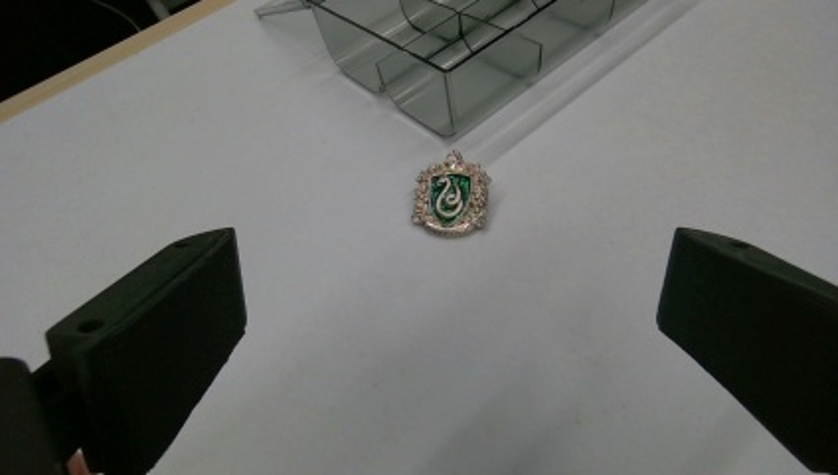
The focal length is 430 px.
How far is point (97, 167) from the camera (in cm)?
26.6
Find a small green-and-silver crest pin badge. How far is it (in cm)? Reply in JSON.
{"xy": [451, 185], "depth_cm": 19.1}
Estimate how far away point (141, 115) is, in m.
0.293
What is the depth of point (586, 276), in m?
0.166
